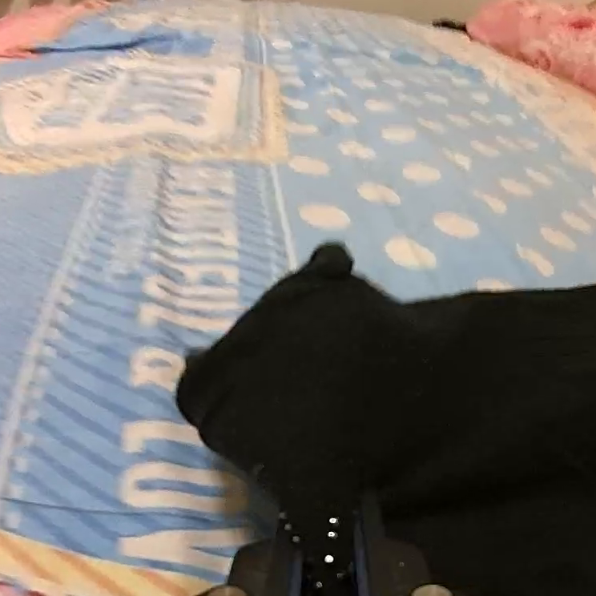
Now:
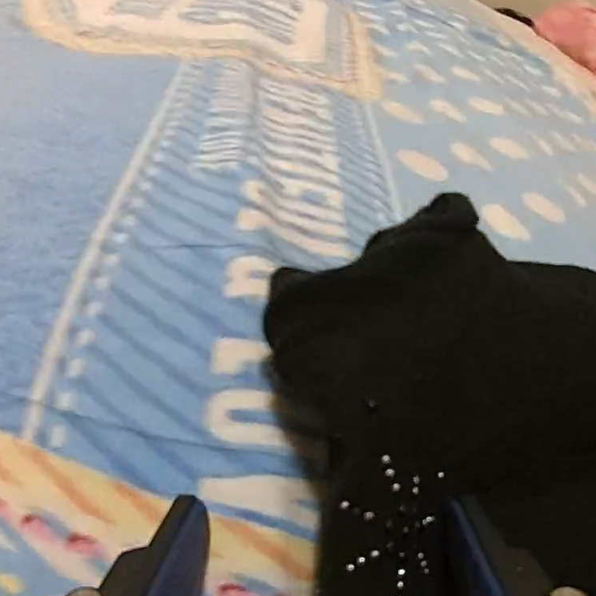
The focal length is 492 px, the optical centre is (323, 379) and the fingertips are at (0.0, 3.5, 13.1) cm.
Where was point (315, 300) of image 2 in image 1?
[216, 374]
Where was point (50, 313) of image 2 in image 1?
out of view
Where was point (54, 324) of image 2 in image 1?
[2, 433]
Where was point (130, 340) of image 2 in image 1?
[60, 436]
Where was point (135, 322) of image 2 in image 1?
[63, 421]
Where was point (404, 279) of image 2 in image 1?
[284, 341]
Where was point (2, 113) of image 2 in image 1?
out of view
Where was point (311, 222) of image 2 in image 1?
[207, 303]
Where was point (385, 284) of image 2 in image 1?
[267, 349]
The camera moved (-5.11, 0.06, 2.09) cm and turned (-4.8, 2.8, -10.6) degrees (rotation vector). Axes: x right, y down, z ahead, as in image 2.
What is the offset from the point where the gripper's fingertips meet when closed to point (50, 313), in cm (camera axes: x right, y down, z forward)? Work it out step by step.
Same point in image 1: out of view, so can't triangulate
Depth: about 13.8 cm
Right of the camera: about -8.7 cm
Down from the camera: about -2.1 cm
From the fingertips = (right, down, depth) - fingertips = (-8.7, -2.1, 13.8) - (0.0, 3.5, 13.1) = (-8.7, -5.6, 0.7) cm
Between the fingers? no
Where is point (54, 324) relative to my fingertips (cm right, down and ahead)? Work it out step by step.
Same point in image 1: (2, 433)
Lens distortion: too large to triangulate
Depth: about 13.7 cm
Right of the camera: about -8.5 cm
Down from the camera: about -1.7 cm
From the fingertips = (right, down, depth) - fingertips = (-8.5, -1.7, 13.7) - (0.0, 3.5, 13.1) = (-8.5, -5.2, 0.6) cm
Between the fingers? no
